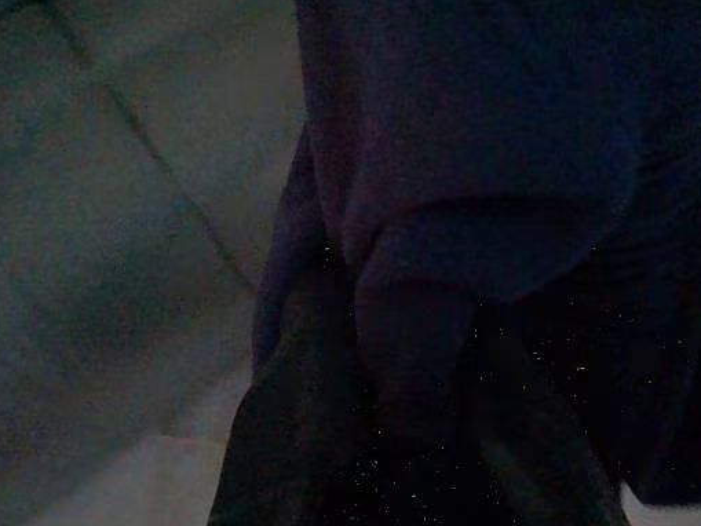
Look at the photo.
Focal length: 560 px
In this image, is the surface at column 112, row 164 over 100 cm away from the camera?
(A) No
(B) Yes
A
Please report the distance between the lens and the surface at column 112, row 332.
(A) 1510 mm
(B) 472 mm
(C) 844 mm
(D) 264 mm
B
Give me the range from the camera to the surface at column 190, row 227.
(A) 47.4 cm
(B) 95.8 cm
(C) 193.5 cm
A
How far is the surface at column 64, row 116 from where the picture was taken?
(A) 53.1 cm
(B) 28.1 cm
A
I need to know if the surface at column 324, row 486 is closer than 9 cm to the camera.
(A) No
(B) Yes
B
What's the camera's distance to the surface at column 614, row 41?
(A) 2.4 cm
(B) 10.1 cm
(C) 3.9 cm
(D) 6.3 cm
D
